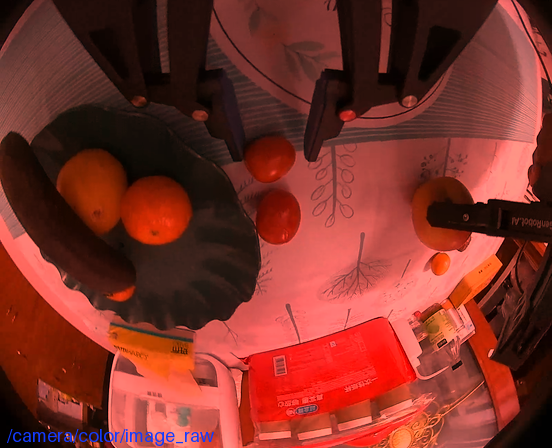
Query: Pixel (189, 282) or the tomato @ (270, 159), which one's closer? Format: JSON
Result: {"answer": "tomato @ (270, 159)"}
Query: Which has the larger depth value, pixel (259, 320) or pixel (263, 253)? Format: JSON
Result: {"answer": "pixel (259, 320)"}
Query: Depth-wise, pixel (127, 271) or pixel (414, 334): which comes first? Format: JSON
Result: {"answer": "pixel (127, 271)"}
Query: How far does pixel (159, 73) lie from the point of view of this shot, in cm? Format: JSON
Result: {"answer_cm": 6.2}
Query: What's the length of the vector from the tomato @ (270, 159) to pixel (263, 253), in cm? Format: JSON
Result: {"answer_cm": 9.7}
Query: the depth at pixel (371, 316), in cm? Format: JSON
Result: {"answer_cm": 31.9}
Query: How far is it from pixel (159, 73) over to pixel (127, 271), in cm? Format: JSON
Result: {"answer_cm": 12.7}
